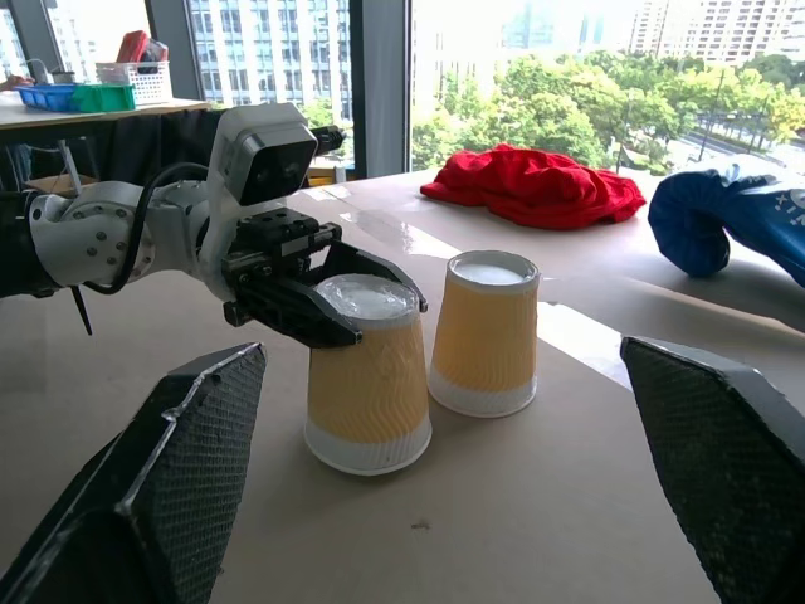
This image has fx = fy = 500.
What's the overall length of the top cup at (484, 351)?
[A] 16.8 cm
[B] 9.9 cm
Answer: B
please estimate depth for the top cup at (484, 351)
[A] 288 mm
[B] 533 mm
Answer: A
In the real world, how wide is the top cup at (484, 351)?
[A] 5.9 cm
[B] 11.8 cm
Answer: A
